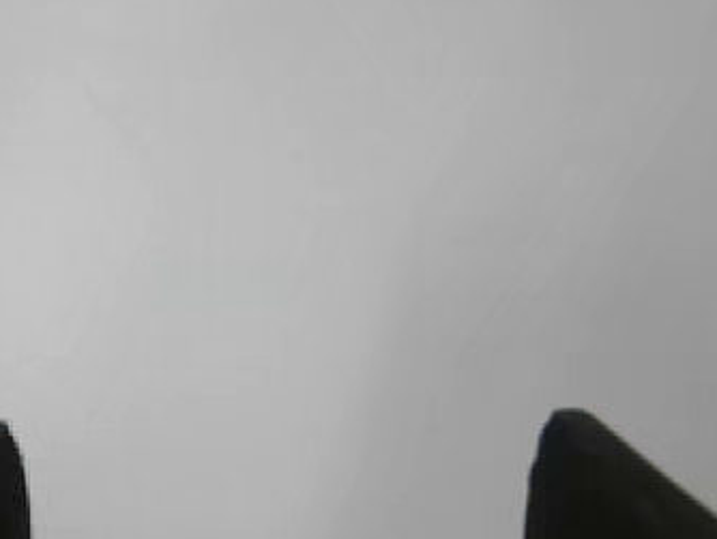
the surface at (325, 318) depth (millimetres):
317
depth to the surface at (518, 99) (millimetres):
318
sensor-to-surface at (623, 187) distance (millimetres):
320
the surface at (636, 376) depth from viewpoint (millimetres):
322
